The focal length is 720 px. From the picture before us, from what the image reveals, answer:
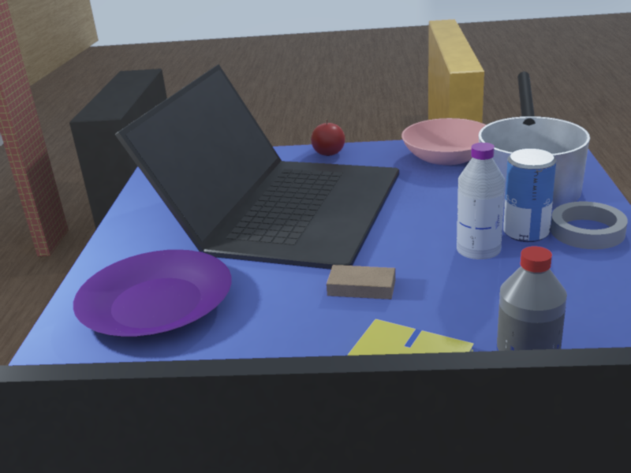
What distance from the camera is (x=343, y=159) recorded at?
137.0cm

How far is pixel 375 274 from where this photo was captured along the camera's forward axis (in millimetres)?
966

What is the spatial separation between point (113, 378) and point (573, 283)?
63.7 centimetres

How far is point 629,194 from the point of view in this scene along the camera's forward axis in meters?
2.73

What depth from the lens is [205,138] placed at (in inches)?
46.63

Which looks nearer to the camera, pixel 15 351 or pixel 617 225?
pixel 617 225

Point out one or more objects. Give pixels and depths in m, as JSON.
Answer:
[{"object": "bowl", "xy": [442, 139], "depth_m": 1.388}, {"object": "plate", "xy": [152, 292], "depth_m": 0.997}, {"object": "bottle", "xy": [532, 305], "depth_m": 0.725}]

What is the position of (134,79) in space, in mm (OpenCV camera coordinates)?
(-661, -575, 2639)

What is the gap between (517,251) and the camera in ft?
3.38

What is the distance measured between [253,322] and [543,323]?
0.37 m

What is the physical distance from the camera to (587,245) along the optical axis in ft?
3.35

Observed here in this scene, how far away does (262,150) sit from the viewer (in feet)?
4.31

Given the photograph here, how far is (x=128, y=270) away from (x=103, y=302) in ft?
0.23

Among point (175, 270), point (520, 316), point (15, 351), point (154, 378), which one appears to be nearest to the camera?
point (154, 378)

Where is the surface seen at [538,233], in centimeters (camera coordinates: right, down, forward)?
(32.1, -0.4, 104.0)

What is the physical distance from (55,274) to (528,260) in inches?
83.37

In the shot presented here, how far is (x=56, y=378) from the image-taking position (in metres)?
0.55

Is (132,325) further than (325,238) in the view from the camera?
No
